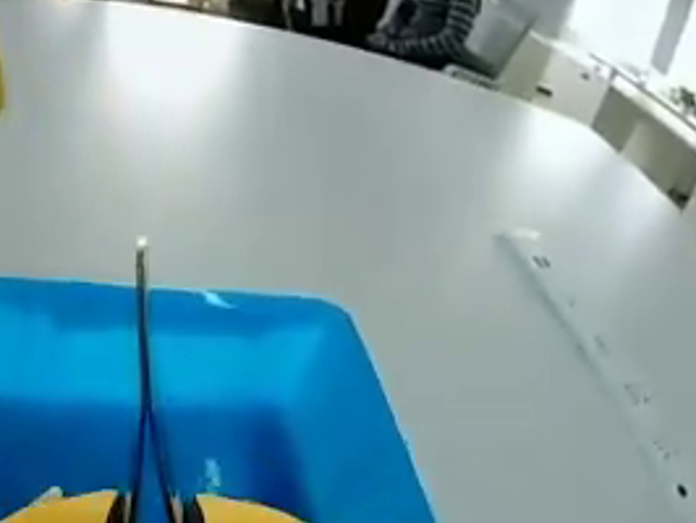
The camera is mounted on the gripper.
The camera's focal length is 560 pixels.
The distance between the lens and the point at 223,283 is 26 centimetres.
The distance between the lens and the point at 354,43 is 215 centimetres.
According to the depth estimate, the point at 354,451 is 16 centimetres from the camera.
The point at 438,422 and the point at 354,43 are 213 centimetres apart.
